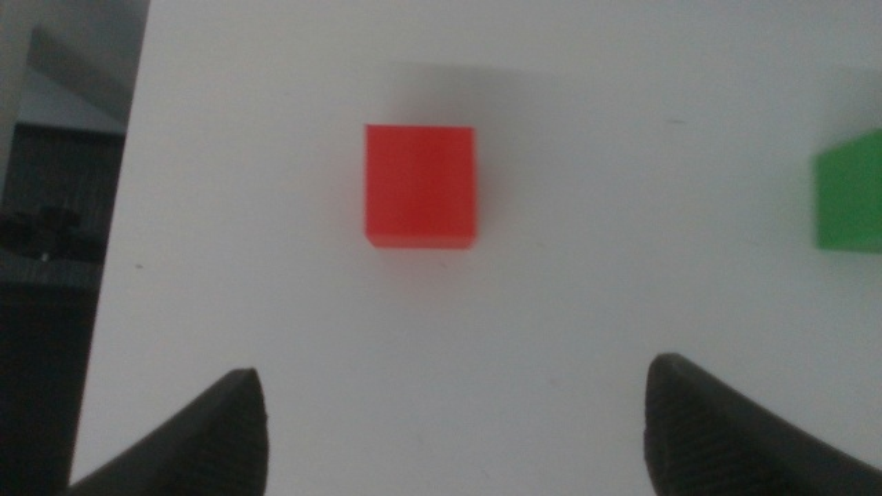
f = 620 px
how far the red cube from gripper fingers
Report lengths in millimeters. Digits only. 170
